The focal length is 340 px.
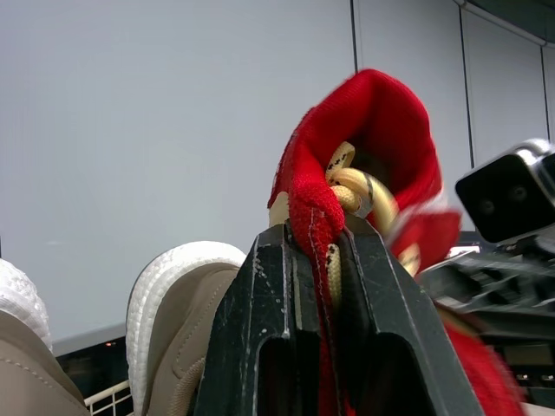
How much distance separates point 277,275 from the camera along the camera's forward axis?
64mm

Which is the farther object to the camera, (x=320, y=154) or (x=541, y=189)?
(x=541, y=189)

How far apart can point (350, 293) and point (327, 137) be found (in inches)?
1.73

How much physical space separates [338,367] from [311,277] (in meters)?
0.019

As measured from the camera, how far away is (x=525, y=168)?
151 mm

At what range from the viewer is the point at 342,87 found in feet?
0.294

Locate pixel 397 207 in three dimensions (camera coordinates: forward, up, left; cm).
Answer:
(9.4, -0.1, -3.2)

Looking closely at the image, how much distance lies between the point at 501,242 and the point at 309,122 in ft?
0.423

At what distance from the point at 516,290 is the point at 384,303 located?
0.315 ft

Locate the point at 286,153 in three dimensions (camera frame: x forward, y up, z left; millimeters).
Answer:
(97, 15, -2)

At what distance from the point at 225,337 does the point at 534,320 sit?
10.9 centimetres

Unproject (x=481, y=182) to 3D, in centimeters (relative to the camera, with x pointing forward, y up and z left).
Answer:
(16.7, 1.1, -9.9)

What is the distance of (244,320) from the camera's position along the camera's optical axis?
60 millimetres

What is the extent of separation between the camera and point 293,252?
2.87 inches

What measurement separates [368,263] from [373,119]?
0.046 meters

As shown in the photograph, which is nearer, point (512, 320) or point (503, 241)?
point (512, 320)

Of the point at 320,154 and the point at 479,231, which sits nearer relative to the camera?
the point at 320,154

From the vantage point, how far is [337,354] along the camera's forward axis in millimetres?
68

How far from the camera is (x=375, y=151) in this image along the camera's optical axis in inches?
4.03

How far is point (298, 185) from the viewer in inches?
3.10

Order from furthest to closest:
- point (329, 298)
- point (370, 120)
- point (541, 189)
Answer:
1. point (541, 189)
2. point (370, 120)
3. point (329, 298)

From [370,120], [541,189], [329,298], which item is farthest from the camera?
[541,189]

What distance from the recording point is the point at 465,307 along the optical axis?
122mm
